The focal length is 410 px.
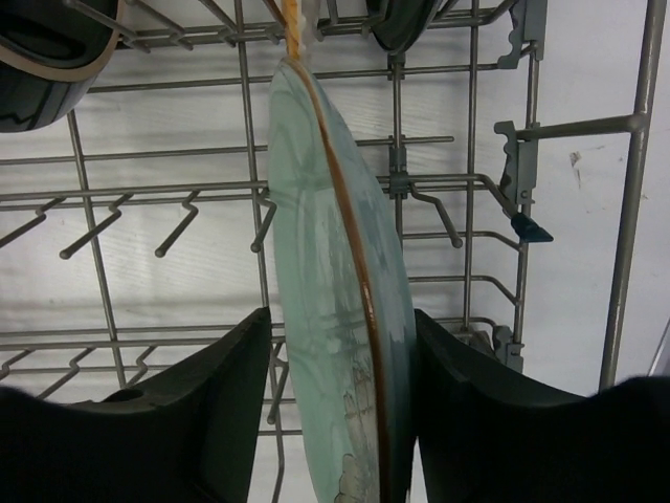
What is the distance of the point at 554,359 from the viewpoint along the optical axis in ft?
1.019

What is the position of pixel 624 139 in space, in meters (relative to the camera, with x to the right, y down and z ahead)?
(0.190, -0.077, 0.273)

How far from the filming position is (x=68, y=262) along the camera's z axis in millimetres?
293

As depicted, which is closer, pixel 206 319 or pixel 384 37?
pixel 384 37

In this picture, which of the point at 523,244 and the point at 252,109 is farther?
the point at 252,109

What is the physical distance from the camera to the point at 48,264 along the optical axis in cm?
29.4

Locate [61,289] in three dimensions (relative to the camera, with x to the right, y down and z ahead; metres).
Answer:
(-0.204, 0.026, 0.298)

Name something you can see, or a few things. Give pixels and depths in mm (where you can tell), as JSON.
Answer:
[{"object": "dish rack", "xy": [628, 210], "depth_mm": 131}, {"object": "mint green plate", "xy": [314, 210]}]

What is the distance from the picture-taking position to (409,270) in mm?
287

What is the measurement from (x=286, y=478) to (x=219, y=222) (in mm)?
216

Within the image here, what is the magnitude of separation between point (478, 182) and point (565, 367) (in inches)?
6.34

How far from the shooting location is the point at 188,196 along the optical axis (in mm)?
265

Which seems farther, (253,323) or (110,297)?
(110,297)

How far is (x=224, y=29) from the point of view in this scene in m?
0.239

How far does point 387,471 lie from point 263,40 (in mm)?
256

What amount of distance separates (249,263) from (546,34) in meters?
0.244

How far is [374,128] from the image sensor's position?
264 mm

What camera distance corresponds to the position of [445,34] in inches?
9.85
